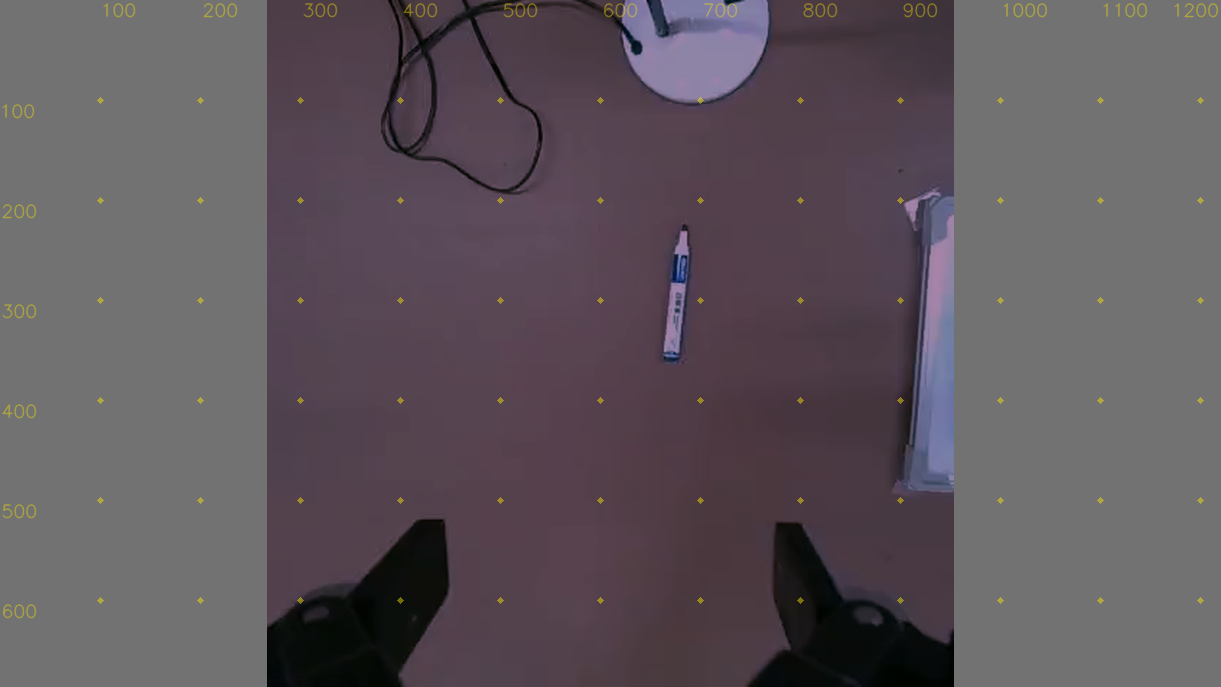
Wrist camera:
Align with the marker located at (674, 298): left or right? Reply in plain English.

From what I can see, right.

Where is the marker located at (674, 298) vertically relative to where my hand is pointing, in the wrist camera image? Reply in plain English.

Looks like 4.9 centimetres up.

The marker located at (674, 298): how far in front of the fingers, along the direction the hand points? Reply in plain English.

Something like 41.6 centimetres.

